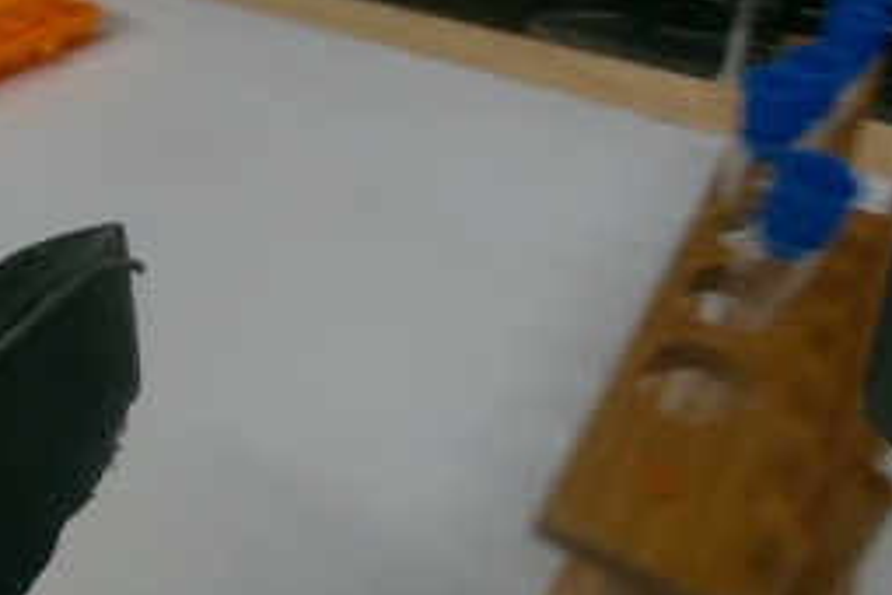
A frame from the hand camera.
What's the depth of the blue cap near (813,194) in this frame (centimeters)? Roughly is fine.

15

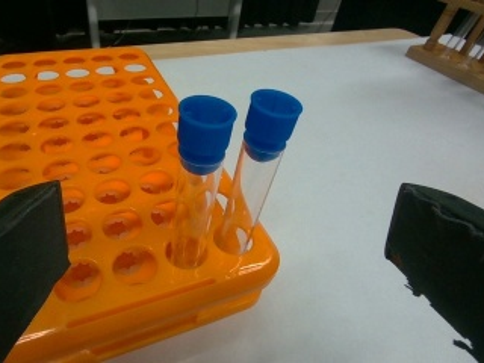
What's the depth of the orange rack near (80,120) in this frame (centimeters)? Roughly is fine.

21

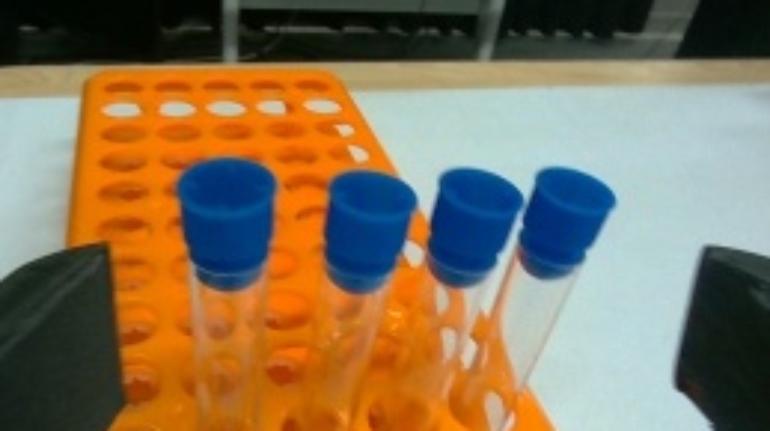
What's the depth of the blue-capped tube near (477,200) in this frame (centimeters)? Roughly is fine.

12

